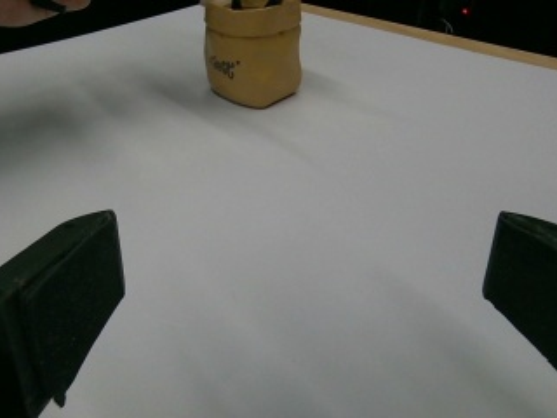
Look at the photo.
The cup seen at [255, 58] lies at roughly 0.29 m from the camera.
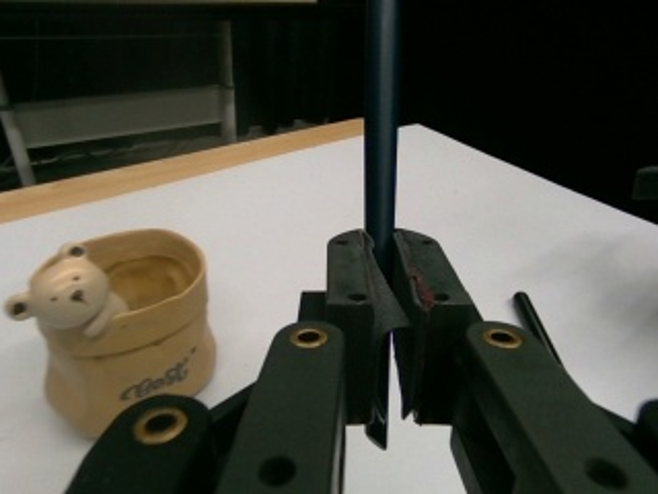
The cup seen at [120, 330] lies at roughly 0.19 m from the camera.
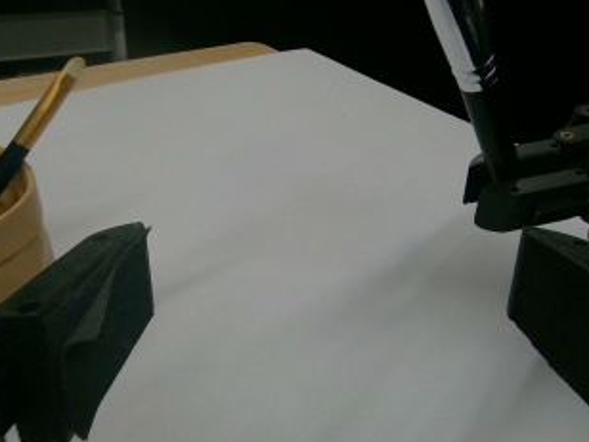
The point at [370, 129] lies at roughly 0.43 m from the camera.
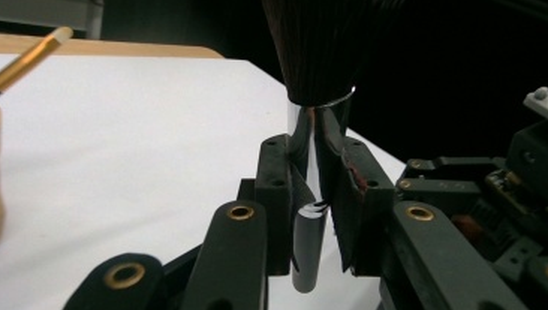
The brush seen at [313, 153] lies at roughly 0.09 m from the camera.
